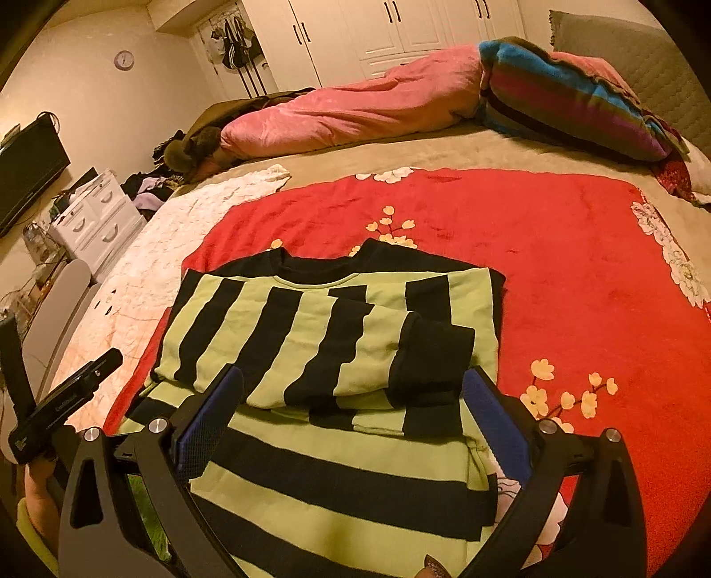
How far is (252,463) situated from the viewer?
189 mm

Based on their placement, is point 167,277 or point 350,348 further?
point 167,277

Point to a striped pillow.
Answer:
[569, 98]

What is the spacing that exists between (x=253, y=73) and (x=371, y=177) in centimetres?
304.5

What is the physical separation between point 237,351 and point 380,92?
0.724 m

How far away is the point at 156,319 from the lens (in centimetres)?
39.4

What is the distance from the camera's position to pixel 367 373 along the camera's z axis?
7.68 inches

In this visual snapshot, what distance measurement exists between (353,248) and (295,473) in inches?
10.70

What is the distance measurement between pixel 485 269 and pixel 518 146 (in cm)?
46.9

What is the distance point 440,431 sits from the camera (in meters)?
0.169

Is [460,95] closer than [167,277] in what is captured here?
No

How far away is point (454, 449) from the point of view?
160mm

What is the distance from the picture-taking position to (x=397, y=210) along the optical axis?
0.381 metres

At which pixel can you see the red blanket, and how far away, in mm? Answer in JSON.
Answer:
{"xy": [556, 267], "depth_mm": 247}

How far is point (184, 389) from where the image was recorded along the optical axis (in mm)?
268

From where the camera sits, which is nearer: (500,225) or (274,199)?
(500,225)

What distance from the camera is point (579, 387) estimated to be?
0.537ft

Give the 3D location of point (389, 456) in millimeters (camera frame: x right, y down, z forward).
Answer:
(27, 121, 174)

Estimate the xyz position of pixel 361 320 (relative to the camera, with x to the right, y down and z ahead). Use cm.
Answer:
(0.7, 2.5, 24.5)
